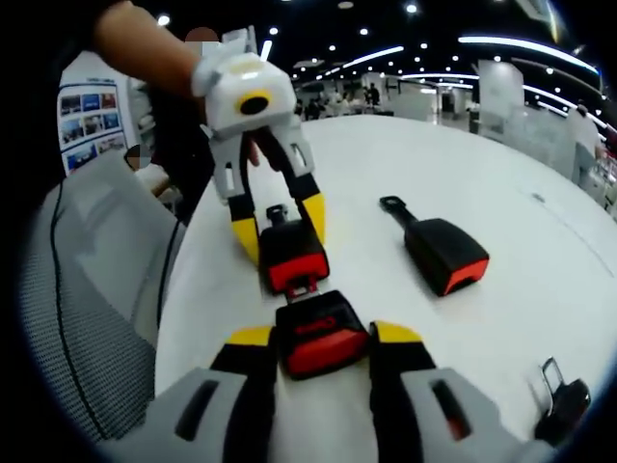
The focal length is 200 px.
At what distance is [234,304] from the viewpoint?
0.512 feet

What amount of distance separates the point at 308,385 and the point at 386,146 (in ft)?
1.841

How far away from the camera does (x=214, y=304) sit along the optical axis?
0.517ft

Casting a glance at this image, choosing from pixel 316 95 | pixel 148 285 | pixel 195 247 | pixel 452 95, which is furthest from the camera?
pixel 316 95

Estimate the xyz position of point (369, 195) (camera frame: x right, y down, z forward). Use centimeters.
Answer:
(7.7, -5.8, 27.5)

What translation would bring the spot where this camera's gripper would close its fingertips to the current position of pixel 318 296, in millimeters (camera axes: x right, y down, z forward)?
(-2, -23, 3)

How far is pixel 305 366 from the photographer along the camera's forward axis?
0.095m

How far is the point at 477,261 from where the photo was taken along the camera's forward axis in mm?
114

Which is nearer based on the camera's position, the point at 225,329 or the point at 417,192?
the point at 225,329

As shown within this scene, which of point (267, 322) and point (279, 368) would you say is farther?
point (267, 322)

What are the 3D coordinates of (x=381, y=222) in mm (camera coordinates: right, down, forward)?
(74, -16, 220)

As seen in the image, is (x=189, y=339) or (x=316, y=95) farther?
(x=316, y=95)

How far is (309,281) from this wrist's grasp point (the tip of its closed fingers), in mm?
40

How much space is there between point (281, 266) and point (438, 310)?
0.400 ft

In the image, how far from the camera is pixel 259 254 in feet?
0.577

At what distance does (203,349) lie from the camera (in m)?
0.122

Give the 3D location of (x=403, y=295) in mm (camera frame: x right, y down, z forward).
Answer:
(68, 45, 141)

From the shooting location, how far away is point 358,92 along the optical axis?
4607mm

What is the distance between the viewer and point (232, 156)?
162mm

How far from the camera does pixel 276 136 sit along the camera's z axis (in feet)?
0.554

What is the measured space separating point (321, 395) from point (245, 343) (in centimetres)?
5.7

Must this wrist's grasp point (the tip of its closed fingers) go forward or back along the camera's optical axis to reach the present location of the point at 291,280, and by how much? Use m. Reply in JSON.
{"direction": "forward", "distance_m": 0.026}

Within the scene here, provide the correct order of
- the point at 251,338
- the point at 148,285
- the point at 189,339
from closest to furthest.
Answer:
the point at 251,338, the point at 189,339, the point at 148,285

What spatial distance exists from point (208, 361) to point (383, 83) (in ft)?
21.176

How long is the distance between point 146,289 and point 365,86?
249.35 inches

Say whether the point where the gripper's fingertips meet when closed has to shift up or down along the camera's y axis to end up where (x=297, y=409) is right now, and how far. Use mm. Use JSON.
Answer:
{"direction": "down", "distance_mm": 39}

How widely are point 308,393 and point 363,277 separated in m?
0.100
